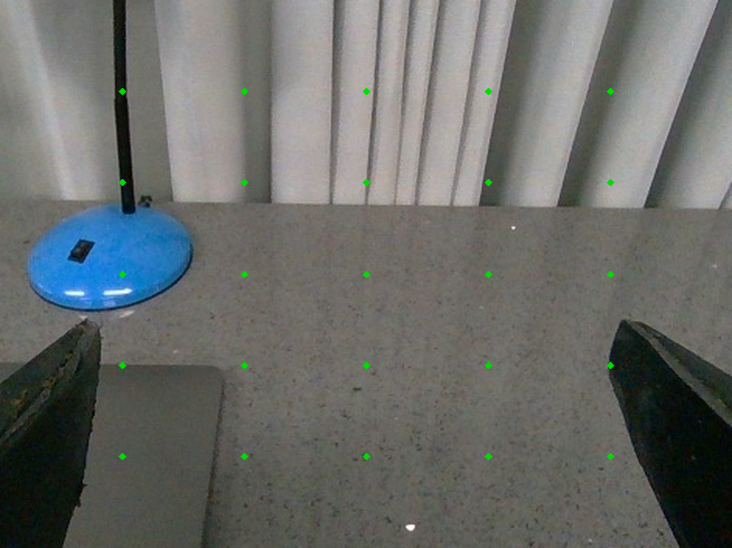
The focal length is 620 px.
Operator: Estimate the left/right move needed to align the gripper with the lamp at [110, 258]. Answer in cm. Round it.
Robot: From here, 16 cm left.
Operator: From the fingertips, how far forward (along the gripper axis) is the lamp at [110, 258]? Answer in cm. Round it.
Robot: Still 34 cm.
